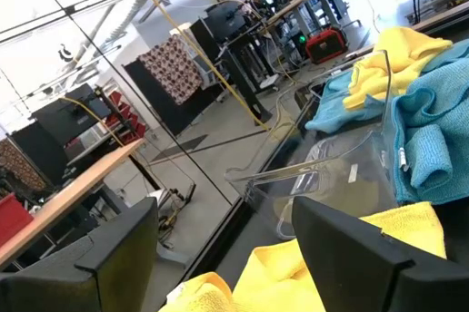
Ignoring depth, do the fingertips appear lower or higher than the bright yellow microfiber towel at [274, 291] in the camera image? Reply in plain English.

The fingertips are higher in the camera image.

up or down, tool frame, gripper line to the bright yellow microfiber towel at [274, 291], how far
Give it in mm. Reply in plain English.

The up/down offset of the bright yellow microfiber towel at [274, 291] from the tool axis, in the gripper's own frame, is 141 mm down.

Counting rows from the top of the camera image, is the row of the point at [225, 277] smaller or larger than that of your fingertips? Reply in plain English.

The row number is larger for the point at [225, 277].

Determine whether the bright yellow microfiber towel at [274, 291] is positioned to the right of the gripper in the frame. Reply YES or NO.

YES.

